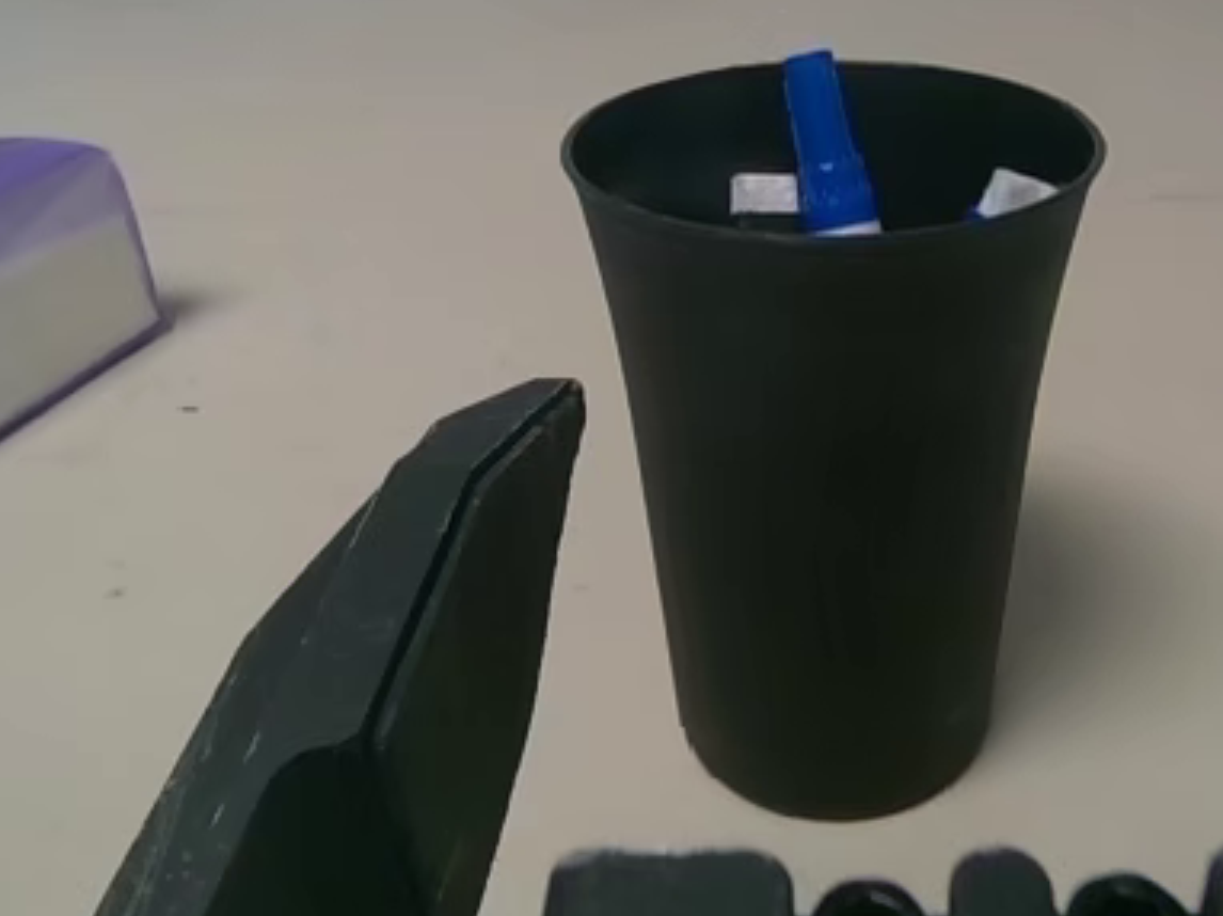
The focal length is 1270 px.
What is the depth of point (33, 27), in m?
0.783
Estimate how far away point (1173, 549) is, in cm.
28.1
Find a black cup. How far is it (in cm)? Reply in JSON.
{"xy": [827, 482], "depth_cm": 18.2}
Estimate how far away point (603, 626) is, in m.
0.262
